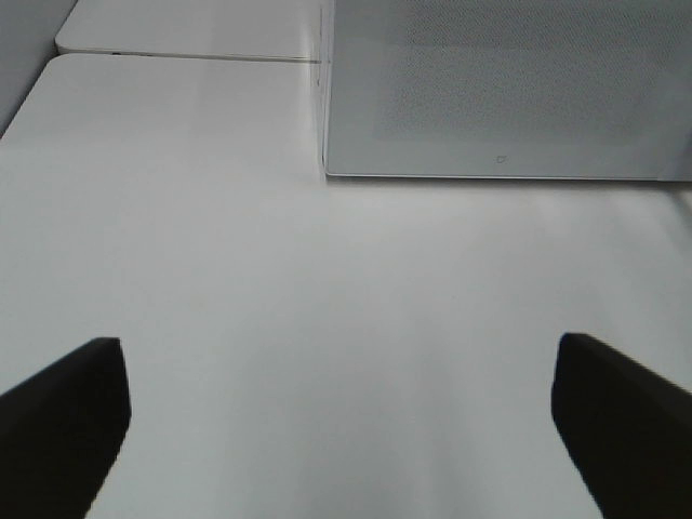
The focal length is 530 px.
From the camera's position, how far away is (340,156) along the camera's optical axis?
19.61 inches

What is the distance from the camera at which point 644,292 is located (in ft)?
1.50

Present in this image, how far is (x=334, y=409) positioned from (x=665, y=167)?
40.9 cm

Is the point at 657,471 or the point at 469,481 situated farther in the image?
the point at 469,481

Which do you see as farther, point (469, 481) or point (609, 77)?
point (609, 77)

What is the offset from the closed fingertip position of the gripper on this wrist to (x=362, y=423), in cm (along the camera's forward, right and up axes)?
(24.5, 1.3, -9.6)

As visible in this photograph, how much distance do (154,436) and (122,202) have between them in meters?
0.23

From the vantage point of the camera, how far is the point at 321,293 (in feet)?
1.44

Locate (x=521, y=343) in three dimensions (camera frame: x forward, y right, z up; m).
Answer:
(0.416, 0.138, -0.083)

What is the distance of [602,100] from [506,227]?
137mm

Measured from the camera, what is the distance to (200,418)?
0.36 metres

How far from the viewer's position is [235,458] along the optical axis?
34.7 cm

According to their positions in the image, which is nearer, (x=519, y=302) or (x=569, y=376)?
(x=569, y=376)

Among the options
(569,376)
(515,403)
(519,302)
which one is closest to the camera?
(569,376)

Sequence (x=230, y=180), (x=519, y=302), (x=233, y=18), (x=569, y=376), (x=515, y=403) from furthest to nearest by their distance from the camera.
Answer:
1. (x=233, y=18)
2. (x=230, y=180)
3. (x=519, y=302)
4. (x=515, y=403)
5. (x=569, y=376)

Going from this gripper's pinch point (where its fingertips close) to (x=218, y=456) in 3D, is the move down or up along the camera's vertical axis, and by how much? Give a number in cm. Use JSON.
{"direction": "down", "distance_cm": 11.1}

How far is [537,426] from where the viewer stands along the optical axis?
1.211ft

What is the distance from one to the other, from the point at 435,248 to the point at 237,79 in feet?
1.11

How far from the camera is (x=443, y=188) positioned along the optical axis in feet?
1.75

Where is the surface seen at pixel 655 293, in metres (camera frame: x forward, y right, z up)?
(0.458, 0.265, -0.049)

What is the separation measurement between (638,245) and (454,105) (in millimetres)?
215

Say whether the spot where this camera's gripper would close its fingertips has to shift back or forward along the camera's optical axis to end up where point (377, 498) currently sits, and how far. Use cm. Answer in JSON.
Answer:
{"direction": "forward", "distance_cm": 21.2}

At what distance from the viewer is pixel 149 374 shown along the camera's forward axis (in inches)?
15.12

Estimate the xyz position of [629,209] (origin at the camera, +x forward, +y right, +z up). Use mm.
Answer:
(528, 280, 26)

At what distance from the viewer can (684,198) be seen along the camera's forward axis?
0.54m

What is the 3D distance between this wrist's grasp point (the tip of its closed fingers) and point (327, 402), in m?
0.27

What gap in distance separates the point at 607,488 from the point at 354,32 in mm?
364
